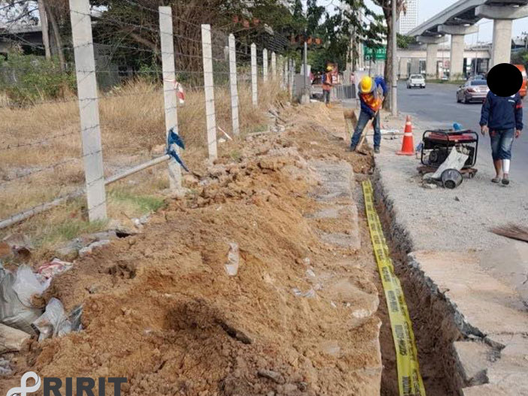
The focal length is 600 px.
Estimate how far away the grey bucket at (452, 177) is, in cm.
871.9
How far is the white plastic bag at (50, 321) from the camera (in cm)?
362.1
